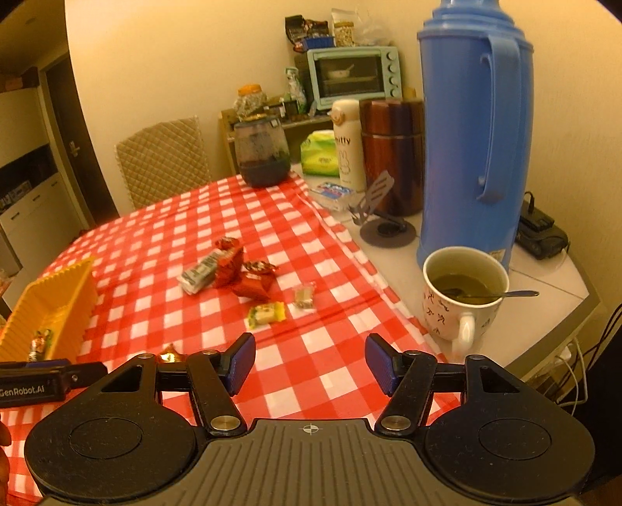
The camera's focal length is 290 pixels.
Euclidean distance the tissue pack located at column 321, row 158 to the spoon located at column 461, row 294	50.7 centimeters
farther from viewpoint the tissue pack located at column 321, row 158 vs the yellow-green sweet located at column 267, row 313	the tissue pack
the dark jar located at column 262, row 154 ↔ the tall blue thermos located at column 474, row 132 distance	50.2 centimeters
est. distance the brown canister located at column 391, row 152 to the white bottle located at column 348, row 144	12.8 centimeters
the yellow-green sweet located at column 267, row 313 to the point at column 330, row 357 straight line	9.3 centimeters
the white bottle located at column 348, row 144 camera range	52.5 centimeters
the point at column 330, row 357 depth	28.5 centimeters
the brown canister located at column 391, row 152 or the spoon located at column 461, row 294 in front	the spoon
